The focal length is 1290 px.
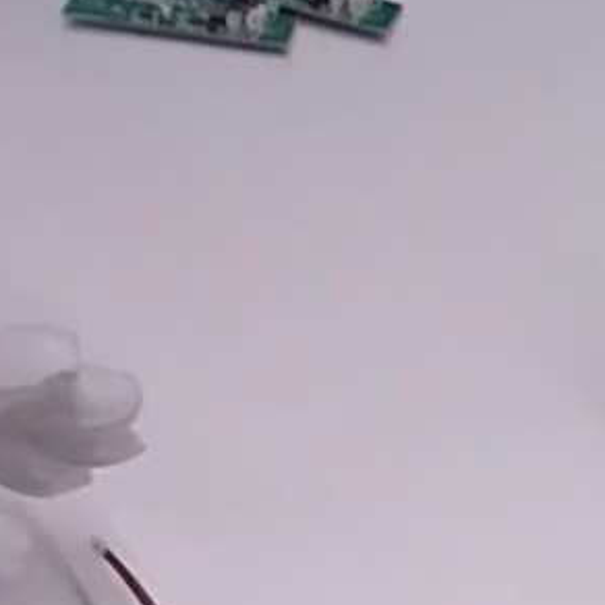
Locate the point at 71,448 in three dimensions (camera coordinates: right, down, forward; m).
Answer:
(-0.053, 0.034, 0.301)

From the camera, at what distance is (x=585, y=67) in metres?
0.570

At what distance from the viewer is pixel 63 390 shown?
27.6 cm

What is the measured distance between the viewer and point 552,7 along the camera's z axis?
22.17 inches

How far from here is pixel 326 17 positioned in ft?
1.536

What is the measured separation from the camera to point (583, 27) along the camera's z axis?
0.563m

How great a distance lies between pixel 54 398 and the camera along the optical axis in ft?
0.915

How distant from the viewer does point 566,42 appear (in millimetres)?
563

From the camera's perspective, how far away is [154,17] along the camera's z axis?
1.537 feet

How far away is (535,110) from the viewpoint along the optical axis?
0.570 m
